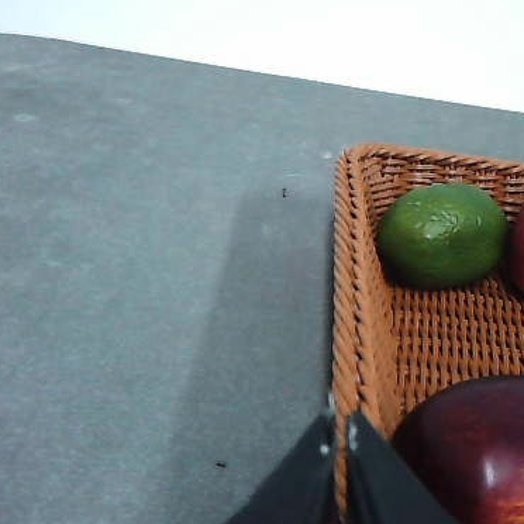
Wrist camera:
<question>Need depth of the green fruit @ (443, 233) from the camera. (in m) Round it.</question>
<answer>About 0.33 m.</answer>
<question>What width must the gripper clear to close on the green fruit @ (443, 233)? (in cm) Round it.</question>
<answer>I'd estimate 7 cm.</answer>
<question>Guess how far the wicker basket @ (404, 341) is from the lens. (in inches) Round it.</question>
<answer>The wicker basket @ (404, 341) sits about 13 in away.</answer>
